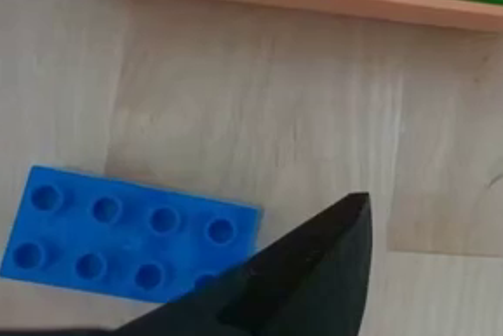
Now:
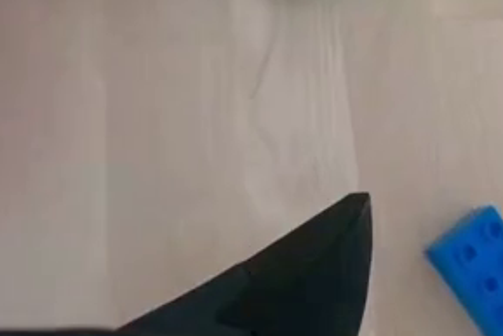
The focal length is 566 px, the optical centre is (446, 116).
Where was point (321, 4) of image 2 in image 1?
out of view
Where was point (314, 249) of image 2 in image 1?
on the gripper
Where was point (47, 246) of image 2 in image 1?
out of view
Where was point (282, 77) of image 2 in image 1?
out of view
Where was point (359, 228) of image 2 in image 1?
on the gripper
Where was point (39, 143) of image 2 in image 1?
out of view
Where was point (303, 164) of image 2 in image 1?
out of view
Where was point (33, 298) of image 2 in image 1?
out of view
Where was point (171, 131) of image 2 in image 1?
out of view
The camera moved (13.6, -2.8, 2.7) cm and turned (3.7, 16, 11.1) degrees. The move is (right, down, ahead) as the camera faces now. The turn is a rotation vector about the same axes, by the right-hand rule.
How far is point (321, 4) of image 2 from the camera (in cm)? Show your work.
In image 1: out of view, so can't triangulate
Depth by eye: about 25.2 cm
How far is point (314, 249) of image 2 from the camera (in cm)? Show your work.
In image 1: it moves with the camera, so can't triangulate
Depth by eye: about 7.9 cm
